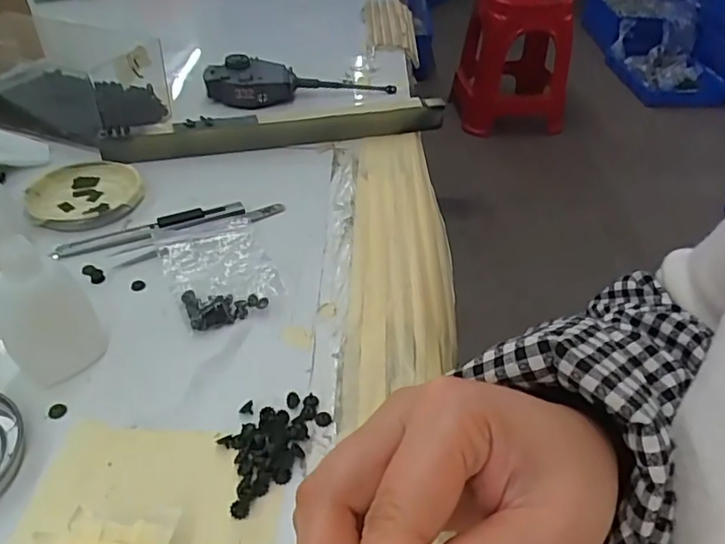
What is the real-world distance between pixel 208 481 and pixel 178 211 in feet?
0.708

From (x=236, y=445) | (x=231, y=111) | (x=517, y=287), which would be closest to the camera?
(x=236, y=445)

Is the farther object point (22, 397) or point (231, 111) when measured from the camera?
point (231, 111)

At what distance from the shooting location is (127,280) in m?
0.364

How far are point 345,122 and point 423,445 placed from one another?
1.267 feet

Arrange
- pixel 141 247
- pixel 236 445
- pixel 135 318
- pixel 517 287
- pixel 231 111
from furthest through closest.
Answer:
pixel 517 287 → pixel 231 111 → pixel 141 247 → pixel 135 318 → pixel 236 445

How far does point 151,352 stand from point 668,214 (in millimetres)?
1860

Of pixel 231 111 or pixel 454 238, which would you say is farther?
pixel 454 238

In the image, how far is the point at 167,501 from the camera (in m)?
0.257

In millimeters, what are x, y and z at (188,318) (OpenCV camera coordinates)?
(-103, 28, 336)

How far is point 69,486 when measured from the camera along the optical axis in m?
0.260

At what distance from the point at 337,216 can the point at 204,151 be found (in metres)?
0.147

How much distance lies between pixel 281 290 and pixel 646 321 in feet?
0.669

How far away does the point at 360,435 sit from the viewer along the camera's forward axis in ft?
0.586

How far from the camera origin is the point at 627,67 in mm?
2550

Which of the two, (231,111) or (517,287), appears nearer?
(231,111)

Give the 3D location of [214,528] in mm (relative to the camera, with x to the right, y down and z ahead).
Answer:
(-64, 111, 247)

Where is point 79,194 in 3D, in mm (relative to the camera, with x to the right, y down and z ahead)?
(-219, -59, 439)

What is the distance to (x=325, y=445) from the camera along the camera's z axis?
0.920 ft

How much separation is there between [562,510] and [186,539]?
160 mm

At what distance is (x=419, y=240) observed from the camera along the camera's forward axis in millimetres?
406

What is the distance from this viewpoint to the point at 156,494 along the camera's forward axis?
10.18 inches

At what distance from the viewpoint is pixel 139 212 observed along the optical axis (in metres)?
0.420
